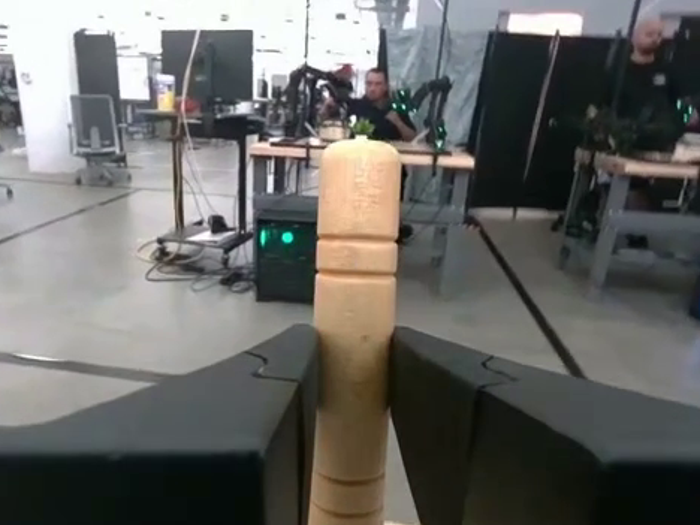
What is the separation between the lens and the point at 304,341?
8.8cm

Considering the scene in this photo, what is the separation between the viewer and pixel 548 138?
4.63 metres

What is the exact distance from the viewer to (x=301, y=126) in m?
3.09

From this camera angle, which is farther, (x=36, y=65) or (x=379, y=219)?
(x=36, y=65)

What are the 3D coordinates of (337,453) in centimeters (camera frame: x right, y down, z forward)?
(-0.3, 4.2, 10.6)

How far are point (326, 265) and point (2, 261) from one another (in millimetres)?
3859

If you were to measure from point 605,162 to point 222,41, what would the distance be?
2480mm

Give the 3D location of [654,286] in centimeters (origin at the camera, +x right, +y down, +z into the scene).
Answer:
(198.7, 15.8, 336.6)

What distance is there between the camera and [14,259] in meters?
3.18

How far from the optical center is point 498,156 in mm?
4706

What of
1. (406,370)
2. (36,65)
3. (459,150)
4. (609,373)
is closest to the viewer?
(406,370)

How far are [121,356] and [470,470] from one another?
2361 millimetres

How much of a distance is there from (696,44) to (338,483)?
16.642 ft

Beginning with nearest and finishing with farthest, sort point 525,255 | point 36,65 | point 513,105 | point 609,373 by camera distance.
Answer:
point 609,373 < point 525,255 < point 513,105 < point 36,65

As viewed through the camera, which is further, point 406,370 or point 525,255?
point 525,255

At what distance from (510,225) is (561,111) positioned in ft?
3.62

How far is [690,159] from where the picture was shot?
278.8cm

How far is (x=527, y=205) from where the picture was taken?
4822mm

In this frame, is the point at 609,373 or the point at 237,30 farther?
the point at 237,30

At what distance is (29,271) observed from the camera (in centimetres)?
300.3

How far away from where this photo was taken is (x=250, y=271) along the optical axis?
3118mm

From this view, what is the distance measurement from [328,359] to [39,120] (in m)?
6.44

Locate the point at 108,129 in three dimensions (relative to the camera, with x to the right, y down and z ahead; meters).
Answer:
(-2.703, -1.491, 5.235)
